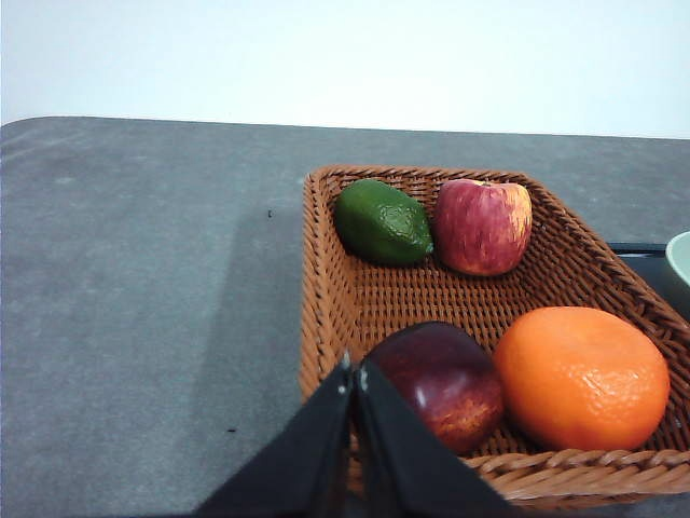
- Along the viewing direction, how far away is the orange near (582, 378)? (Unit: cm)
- 21.1 centimetres
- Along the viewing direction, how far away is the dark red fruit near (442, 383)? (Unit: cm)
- 20.1 centimetres
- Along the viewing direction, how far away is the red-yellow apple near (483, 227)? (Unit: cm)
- 33.6 centimetres
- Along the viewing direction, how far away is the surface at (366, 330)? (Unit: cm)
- 31.3 centimetres
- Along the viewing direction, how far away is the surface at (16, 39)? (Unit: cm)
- 61.5 centimetres
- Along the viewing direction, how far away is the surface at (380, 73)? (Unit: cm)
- 67.7 centimetres
